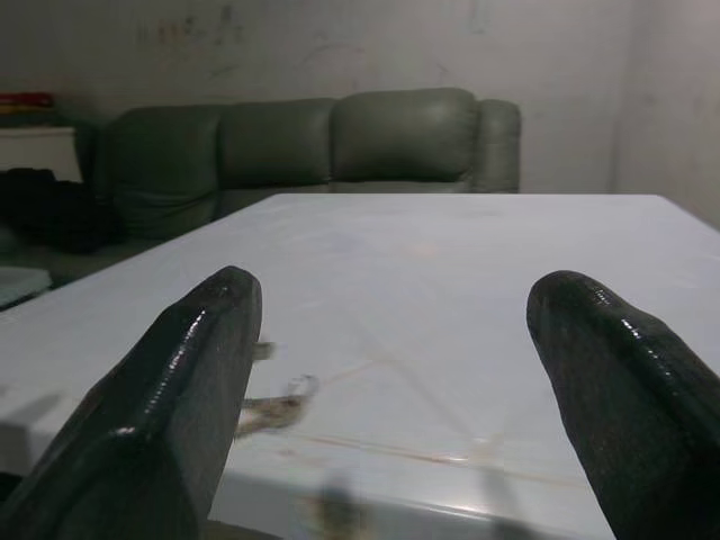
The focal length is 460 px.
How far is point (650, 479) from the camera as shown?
64mm

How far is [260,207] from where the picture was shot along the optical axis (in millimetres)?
884

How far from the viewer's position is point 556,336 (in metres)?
0.09

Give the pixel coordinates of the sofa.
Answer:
[315,140]

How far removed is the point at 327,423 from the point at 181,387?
21.8cm

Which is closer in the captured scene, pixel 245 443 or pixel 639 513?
pixel 639 513

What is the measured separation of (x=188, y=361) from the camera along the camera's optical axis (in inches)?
2.55

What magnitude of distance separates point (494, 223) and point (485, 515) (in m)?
0.62

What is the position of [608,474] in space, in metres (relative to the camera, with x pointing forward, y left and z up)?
(0.074, -0.040, -0.034)

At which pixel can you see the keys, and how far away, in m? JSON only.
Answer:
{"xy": [275, 406], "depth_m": 0.278}

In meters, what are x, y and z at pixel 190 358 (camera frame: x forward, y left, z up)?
(0.065, 0.024, -0.013)

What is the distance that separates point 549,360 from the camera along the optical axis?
95 millimetres

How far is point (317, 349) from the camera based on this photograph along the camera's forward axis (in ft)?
1.15

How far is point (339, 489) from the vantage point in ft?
0.71

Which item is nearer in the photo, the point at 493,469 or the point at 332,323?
the point at 493,469

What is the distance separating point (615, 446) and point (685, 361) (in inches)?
0.67

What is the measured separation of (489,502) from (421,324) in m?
0.19

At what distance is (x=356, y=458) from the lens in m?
0.24

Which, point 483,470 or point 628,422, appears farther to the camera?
point 483,470
